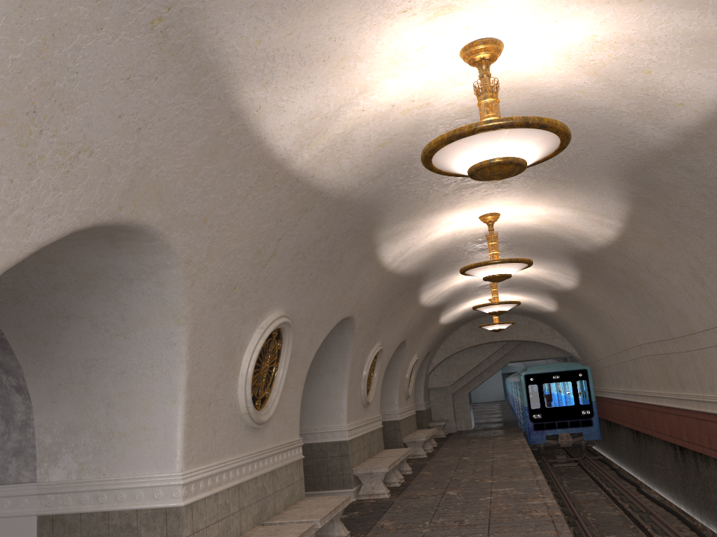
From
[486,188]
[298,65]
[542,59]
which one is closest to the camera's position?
[298,65]

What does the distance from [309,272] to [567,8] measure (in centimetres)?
393

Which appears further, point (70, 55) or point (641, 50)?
point (641, 50)

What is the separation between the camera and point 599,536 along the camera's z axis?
38.1 feet

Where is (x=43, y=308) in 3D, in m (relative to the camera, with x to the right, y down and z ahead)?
(-2.43, 0.31, 5.13)

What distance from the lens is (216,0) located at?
3241mm

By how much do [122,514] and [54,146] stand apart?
11.1 feet

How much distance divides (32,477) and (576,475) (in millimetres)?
16718

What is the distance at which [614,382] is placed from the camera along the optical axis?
1749cm

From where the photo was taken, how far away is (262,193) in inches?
202

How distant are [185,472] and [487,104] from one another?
364 centimetres

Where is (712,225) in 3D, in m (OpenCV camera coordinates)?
(3.59, -0.44, 6.71)

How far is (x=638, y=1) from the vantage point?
397 cm

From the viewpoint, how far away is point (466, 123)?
593 centimetres

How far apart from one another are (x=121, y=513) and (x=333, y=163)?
10.9 ft

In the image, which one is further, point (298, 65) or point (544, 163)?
point (544, 163)

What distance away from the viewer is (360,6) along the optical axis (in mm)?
3833

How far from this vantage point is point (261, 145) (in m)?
4.61

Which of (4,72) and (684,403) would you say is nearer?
(4,72)

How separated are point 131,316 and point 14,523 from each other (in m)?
2.07

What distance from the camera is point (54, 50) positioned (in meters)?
2.82

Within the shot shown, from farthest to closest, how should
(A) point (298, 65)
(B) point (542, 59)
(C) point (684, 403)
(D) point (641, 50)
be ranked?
(C) point (684, 403), (B) point (542, 59), (D) point (641, 50), (A) point (298, 65)

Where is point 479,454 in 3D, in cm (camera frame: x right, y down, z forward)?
(296, 455, 1616)
